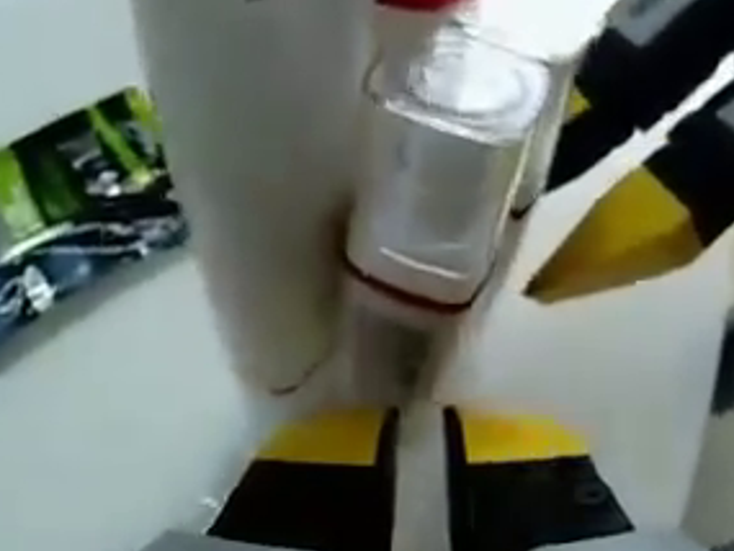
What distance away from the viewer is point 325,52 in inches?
2.98

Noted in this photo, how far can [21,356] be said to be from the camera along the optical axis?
0.557ft

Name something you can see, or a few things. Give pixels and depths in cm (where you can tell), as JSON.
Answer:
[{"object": "tall cream tube", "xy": [256, 3], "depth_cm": 6.0}, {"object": "small clear-capped bottle", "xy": [439, 171]}]

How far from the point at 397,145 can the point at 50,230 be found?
183 mm

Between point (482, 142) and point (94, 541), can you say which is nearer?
point (482, 142)

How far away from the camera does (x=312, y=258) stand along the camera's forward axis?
0.106 metres

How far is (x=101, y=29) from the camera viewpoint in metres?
0.310

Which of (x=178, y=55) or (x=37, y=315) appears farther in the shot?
(x=37, y=315)

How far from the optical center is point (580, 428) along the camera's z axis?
172 millimetres

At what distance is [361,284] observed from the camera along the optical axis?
0.345ft

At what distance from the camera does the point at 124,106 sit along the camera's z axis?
25.4cm

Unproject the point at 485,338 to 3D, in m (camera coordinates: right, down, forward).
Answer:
(0.042, 0.023, 0.193)

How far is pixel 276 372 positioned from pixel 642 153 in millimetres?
236

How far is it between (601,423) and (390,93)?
0.146m

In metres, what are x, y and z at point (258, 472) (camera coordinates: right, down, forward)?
(-0.018, 0.033, 0.086)

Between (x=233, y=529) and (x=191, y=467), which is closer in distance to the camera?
(x=233, y=529)

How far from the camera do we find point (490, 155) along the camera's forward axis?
0.077 metres

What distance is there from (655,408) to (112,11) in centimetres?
40.0
